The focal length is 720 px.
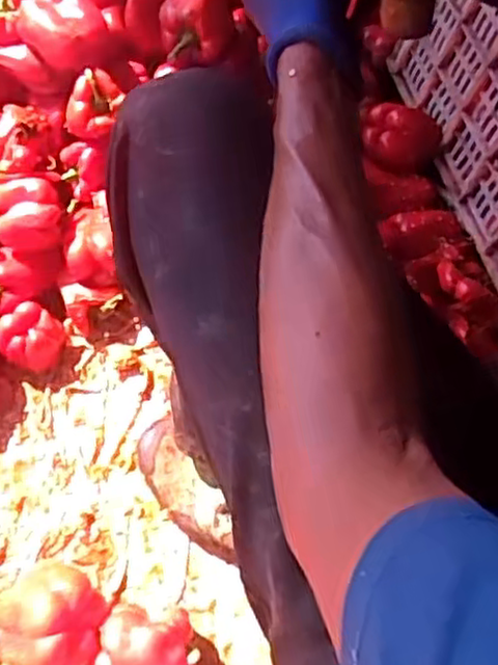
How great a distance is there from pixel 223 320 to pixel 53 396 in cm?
49.5

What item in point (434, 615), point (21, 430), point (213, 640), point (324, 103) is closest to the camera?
point (434, 615)

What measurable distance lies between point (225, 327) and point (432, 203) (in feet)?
2.134

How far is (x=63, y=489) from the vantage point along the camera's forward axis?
79.4 cm

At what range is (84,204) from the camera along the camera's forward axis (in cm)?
86.7

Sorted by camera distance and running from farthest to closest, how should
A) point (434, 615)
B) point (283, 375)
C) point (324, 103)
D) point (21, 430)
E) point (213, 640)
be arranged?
point (21, 430), point (213, 640), point (324, 103), point (283, 375), point (434, 615)

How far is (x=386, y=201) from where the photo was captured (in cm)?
93.9

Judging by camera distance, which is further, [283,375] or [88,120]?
[88,120]

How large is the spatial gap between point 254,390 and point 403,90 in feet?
2.572

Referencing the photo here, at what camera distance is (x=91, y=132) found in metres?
0.823

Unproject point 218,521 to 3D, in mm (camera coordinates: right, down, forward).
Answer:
(-30, 181, 754)

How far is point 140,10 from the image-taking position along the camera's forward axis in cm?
85.8

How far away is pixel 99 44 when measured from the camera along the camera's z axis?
816mm

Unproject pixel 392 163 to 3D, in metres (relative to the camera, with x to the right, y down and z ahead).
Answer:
(0.195, -0.229, 0.959)

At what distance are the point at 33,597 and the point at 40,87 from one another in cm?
57.9

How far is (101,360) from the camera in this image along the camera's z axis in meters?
0.870

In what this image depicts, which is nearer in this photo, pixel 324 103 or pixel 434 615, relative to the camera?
pixel 434 615

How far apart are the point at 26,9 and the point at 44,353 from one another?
1.339ft

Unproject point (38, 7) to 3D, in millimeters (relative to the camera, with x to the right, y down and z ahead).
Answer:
(-250, -381, 804)

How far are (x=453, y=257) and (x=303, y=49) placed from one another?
21.12 inches

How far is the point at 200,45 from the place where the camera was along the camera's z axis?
0.841 m

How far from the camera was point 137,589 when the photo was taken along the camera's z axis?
76.1cm
